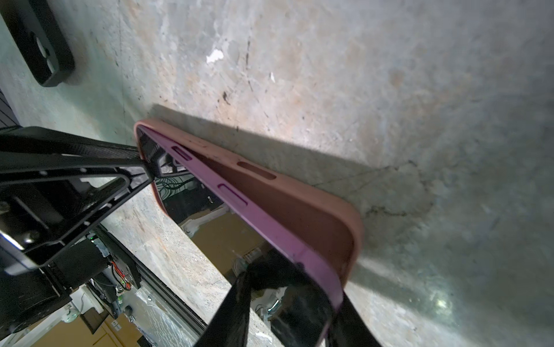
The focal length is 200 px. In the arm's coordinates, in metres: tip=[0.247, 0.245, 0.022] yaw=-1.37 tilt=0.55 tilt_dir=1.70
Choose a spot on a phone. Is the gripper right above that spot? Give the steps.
Phone: pixel (299, 289)
Spot straight below the gripper: (299, 256)
Error right in the picture ≈ 0.016 m
Error up in the picture ≈ 0.024 m (as if seen from straight overhead; perspective puts the point's pixel below the landing spot)
Picture right, in the arm's axes = (cos(yaw), sin(yaw)) = (cos(-1.37), sin(-1.37)) = (0.199, -0.980)
Picture up, in the arm's axes = (-sin(yaw), cos(yaw)) = (0.980, 0.199)
Move = error right × picture right + error up × picture up = 0.016 × (0.199, -0.980) + 0.024 × (0.980, 0.199) = (0.027, -0.011) m
Goal = tip + move = (0.247, 0.245) + (0.027, -0.011) = (0.274, 0.234) m
Distance to move = √(0.027² + (-0.011)²) = 0.029 m
Lined up (within 0.02 m)? 0.029 ≥ 0.02, so no
